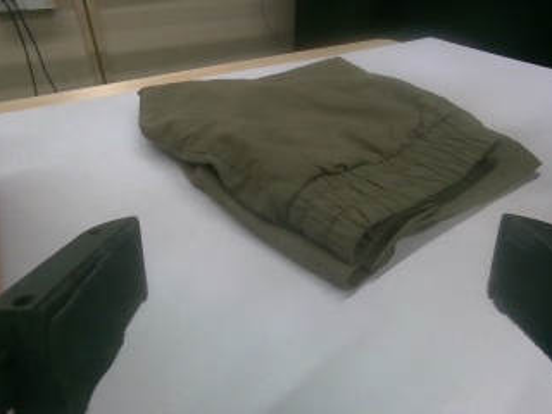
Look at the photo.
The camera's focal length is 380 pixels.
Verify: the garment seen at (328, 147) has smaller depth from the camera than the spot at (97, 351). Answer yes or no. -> no
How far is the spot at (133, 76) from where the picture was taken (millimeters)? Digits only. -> 1476
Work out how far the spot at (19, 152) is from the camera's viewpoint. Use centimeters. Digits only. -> 30.1
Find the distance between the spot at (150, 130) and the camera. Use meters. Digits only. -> 0.297
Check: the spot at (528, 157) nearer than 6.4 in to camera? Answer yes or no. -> no
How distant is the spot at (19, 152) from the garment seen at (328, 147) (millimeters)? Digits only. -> 246
